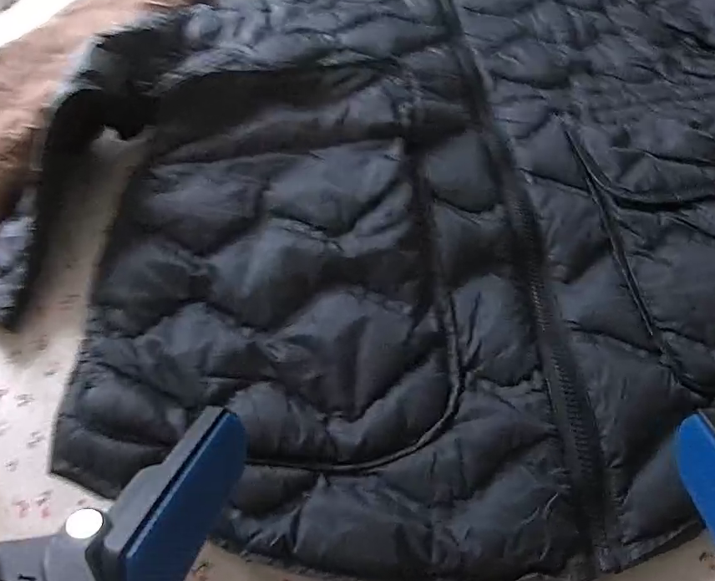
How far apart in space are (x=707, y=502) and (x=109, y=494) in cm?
24.3

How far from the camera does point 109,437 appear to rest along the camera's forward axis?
0.228 metres

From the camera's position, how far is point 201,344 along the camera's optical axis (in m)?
0.261

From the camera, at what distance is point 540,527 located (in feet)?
0.611

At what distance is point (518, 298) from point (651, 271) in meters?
0.075

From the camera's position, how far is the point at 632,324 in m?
0.230

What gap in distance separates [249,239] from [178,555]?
22.9cm

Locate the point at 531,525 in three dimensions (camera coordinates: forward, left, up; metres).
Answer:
(0.188, -0.068, -0.098)

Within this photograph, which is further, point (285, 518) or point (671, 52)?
point (671, 52)

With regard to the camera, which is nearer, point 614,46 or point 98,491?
point 98,491

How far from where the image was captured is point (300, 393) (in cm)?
24.5

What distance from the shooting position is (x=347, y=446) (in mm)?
226

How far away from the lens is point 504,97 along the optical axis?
0.346 metres

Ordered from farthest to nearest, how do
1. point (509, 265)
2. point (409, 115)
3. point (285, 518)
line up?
point (409, 115), point (509, 265), point (285, 518)

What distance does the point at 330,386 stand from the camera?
24.4 cm

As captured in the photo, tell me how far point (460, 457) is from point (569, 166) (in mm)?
192

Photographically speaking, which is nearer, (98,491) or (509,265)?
(98,491)

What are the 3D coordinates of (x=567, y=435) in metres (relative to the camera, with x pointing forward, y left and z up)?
(0.209, -0.091, -0.065)

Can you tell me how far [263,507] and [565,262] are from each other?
7.80 inches

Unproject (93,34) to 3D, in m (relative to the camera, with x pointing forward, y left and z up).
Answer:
(0.513, 0.338, 0.299)

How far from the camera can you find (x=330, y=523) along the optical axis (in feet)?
0.668

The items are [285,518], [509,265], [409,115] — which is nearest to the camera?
[285,518]

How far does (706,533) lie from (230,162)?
353 millimetres
